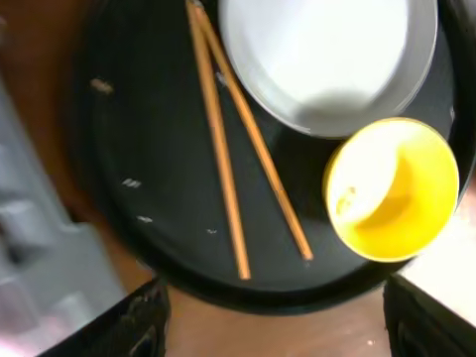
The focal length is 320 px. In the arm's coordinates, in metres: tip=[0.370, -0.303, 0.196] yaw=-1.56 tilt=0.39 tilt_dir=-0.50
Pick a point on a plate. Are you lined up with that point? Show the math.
Plate: at (328, 59)
Spot straight below the gripper: (235, 189)
Error right in the picture: about 0.083 m
Error up in the picture: about 0.117 m
Picture right, in the arm's axes = (cos(yaw), sin(yaw)) = (cos(-1.56), sin(-1.56)) = (0.011, -1.000)
Picture up, in the arm's axes = (-sin(yaw), cos(yaw)) = (1.000, 0.011)
Move = error right * picture right + error up * picture up = 0.083 * (0.011, -1.000) + 0.117 * (1.000, 0.011) = (0.118, -0.082) m
Goal = tip + move = (0.370, -0.303) + (0.118, -0.082) = (0.488, -0.385) m
Distance to move = sqrt(0.118^2 + (-0.082)^2) = 0.144 m
Lined up (within 0.02 m)? 0.144 >= 0.02, so no
